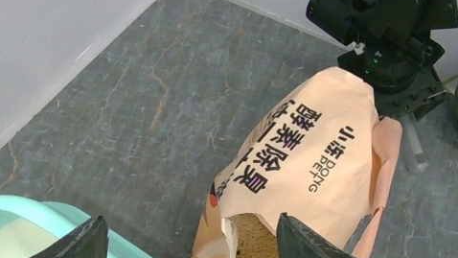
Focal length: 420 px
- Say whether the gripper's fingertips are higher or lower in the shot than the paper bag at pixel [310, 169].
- Lower
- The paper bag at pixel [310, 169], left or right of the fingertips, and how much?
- Right 9.6 centimetres
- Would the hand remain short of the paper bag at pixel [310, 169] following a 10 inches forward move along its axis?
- No
